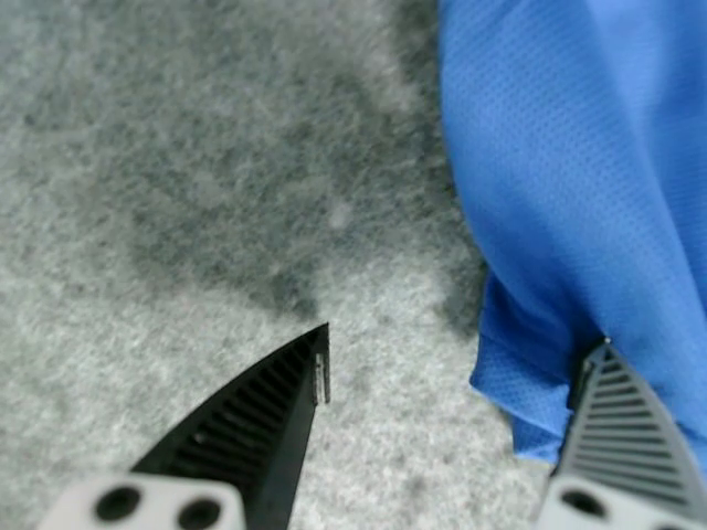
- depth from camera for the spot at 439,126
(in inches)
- 5.0 inches
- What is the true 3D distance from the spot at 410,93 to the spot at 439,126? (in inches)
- 0.4 inches
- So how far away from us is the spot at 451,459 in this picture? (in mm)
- 138 millimetres
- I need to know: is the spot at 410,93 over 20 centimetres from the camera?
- no
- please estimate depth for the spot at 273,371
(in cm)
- 10.9 centimetres
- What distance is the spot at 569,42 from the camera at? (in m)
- 0.104 metres
